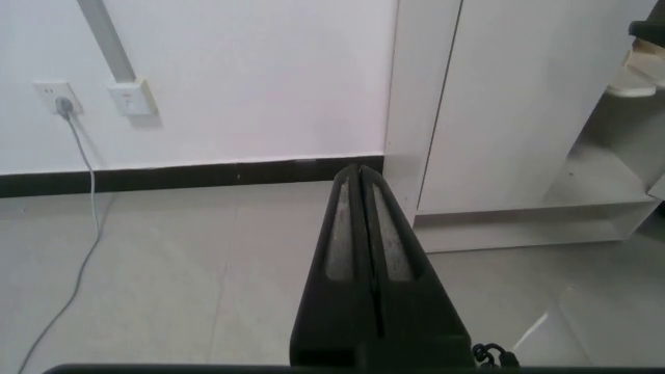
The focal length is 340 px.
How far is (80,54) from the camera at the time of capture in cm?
61.1

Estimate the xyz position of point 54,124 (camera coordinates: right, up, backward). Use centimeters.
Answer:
(-56.7, 13.5, -69.0)

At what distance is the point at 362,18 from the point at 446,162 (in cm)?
30.4

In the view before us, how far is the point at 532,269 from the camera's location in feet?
2.174

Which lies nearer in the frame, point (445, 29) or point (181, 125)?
point (445, 29)

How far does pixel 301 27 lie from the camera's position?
1.999 ft

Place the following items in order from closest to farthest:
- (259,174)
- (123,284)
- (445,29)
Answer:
(445,29)
(123,284)
(259,174)

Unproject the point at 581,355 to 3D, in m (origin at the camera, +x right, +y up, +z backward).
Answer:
(0.407, -0.270, -0.545)

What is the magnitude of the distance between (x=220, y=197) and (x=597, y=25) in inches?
28.65

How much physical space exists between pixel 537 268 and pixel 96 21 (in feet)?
3.020

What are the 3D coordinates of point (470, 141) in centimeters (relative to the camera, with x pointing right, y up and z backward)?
(20.4, 7.1, -49.8)

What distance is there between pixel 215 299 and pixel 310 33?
515 millimetres

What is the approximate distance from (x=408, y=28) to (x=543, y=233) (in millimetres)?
505

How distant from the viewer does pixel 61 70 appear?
24.64 inches

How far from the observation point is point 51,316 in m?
0.600

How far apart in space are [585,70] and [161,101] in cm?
71.1

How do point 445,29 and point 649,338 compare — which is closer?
point 445,29

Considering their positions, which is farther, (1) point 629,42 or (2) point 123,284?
(2) point 123,284

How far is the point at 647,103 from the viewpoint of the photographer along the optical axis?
60.1cm

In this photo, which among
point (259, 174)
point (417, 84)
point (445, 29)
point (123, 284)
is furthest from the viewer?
point (259, 174)

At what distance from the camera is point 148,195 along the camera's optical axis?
31.41 inches

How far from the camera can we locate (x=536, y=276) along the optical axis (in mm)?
651

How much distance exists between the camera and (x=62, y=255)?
69.0 cm
